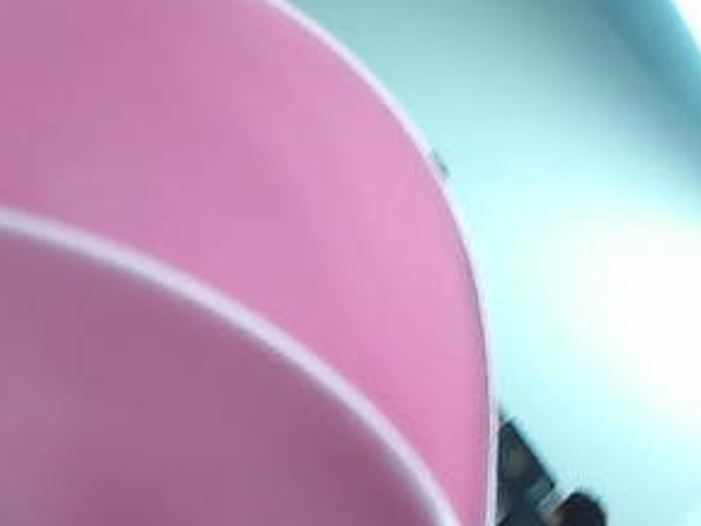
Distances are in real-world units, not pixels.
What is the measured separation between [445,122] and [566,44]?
55.6 cm

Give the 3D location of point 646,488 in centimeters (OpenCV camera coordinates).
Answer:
(105.9, 80.4, 397.2)

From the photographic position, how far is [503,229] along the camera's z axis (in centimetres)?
397.1

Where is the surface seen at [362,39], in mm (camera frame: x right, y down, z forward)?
(43, -817, 3990)

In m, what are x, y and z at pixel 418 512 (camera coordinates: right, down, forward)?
(0.005, 0.019, 0.085)

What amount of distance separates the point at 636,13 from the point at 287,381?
4.247 m

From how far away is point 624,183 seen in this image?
158.24 inches

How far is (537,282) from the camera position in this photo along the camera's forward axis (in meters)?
3.970

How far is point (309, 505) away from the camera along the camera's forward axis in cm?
8.6

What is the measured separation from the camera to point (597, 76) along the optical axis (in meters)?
4.041

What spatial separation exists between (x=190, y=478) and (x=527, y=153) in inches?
157.01

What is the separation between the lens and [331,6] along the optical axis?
13.136 feet

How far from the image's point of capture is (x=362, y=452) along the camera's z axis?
0.084 metres

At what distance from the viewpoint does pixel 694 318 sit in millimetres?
4012

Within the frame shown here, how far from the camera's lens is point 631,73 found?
159.39 inches

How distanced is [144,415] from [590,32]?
4162 mm
